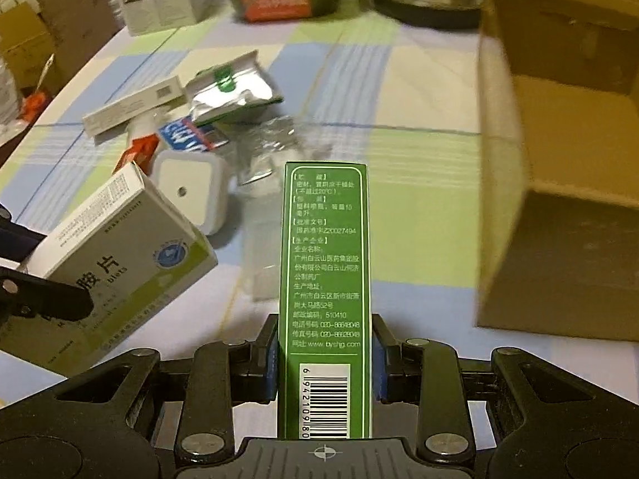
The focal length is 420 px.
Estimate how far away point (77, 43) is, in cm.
111.4
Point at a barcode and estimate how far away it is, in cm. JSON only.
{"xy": [323, 383], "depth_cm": 11.4}
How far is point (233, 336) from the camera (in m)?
0.272
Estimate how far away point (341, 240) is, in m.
0.127
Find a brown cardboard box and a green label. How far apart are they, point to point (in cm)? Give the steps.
Brown cardboard box: at (626, 172), depth ≈ 33.0 cm
Green label: at (323, 310), depth ≈ 12.1 cm
Gap in the image plane ≈ 30.9 cm
Depth gap = 33.0 - 12.1 = 20.9 cm
Distance = √(gap in the image plane² + depth gap²) = √(30.9² + 20.9²) = 37.3 cm
